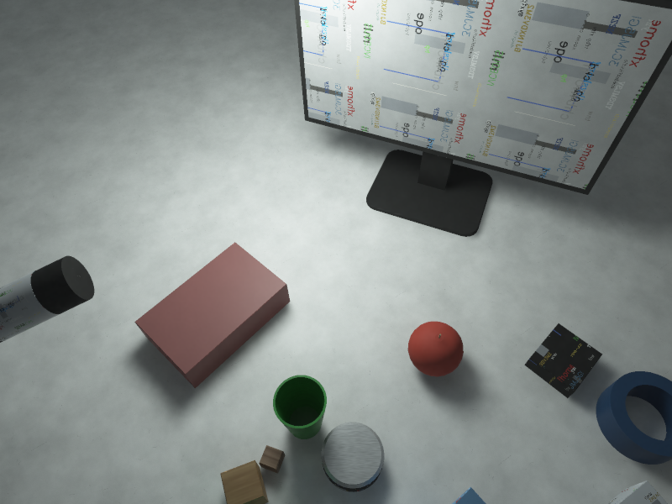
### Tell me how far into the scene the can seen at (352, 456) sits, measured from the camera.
roughly 66.0 cm

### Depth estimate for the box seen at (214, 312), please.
roughly 76.4 cm

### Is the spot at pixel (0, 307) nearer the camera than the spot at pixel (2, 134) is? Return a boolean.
true

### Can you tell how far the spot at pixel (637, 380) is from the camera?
roughly 69.9 cm

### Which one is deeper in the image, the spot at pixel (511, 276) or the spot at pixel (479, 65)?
the spot at pixel (511, 276)

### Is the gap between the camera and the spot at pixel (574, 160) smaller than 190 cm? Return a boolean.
true

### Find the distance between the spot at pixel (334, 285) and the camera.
roughly 85.6 cm

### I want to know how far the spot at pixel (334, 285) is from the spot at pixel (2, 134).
roughly 84.1 cm

